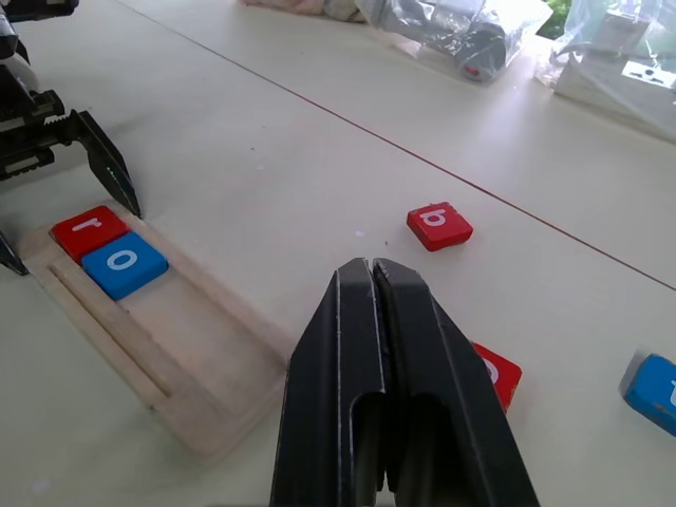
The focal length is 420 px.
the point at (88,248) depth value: 22.1 cm
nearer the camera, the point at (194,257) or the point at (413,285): The point at (413,285)
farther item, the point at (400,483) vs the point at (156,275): The point at (156,275)
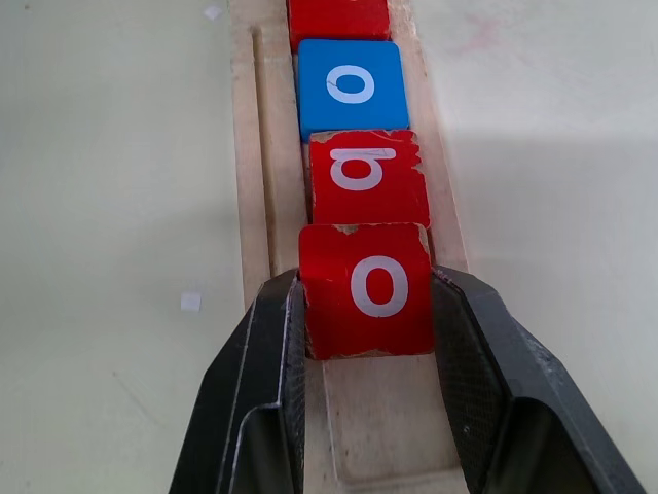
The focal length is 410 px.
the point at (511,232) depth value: 11.9 cm
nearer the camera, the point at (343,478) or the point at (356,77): The point at (343,478)
